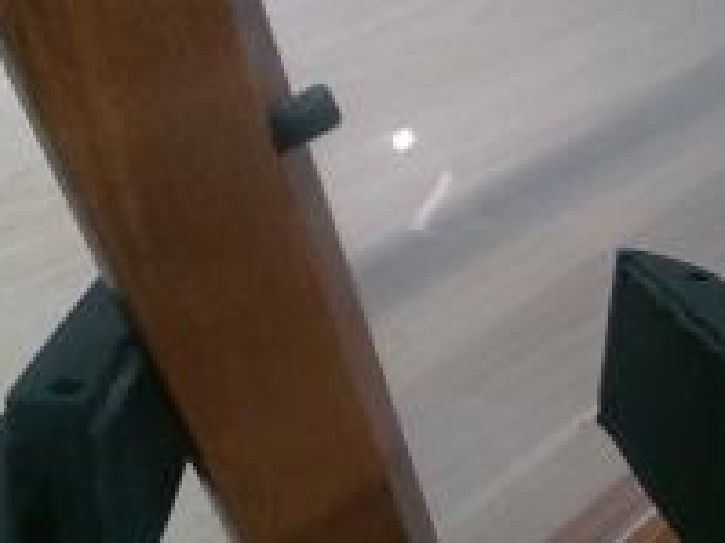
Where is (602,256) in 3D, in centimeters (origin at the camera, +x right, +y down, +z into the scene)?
(6.8, -0.4, 22.9)

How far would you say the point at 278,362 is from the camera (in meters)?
0.076

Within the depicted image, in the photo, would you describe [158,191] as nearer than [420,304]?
Yes

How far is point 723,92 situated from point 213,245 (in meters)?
0.255

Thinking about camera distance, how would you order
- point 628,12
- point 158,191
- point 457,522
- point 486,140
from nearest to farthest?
point 158,191
point 457,522
point 486,140
point 628,12

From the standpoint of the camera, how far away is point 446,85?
0.253 m

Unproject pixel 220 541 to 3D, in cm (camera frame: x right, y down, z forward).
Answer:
(-3.1, 5.8, 16.8)

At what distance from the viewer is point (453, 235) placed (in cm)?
22.3

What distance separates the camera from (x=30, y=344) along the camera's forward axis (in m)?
0.182

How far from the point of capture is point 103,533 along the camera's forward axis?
7.0 cm

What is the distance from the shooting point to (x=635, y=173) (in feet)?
0.816

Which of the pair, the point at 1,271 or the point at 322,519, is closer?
the point at 322,519

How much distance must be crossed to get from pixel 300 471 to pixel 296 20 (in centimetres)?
20.4

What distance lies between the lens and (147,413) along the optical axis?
77 millimetres

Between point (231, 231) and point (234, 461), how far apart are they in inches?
0.94

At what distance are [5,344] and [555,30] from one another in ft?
0.672

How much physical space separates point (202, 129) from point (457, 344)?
0.484 feet

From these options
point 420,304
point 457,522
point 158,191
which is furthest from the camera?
point 420,304

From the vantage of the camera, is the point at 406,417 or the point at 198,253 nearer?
the point at 198,253

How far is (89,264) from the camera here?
0.196 meters

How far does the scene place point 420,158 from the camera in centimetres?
23.5

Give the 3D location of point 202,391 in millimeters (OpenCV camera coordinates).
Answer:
(-15, 11, 74)
